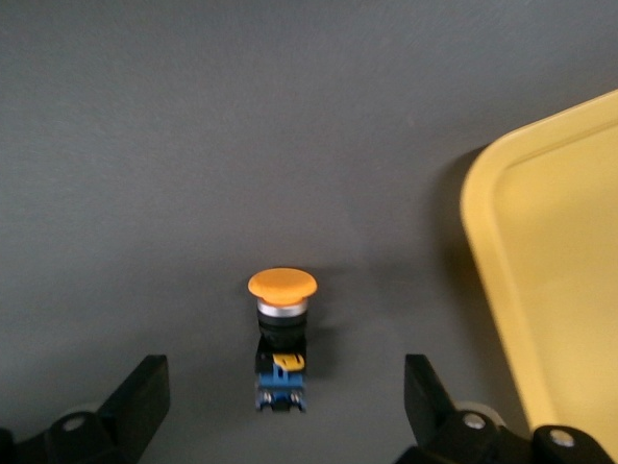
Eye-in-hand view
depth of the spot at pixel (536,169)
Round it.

23 centimetres from the camera.

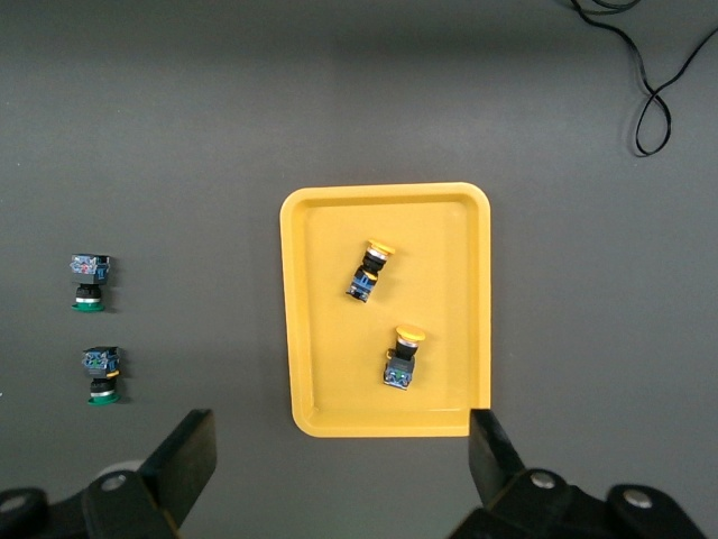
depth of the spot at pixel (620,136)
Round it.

54 centimetres from the camera.

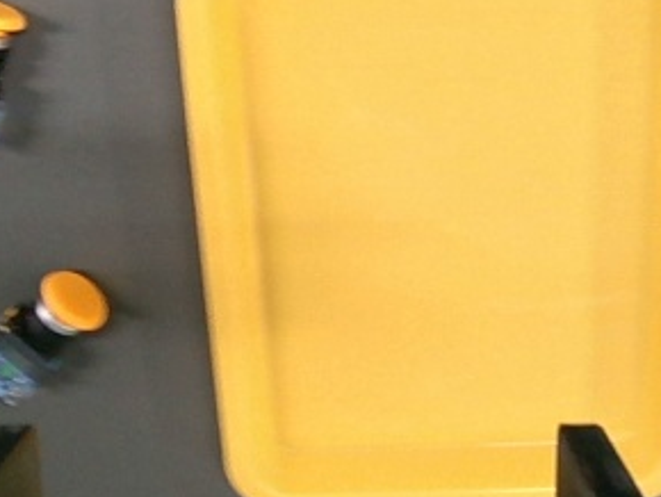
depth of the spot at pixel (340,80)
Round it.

46 centimetres from the camera.

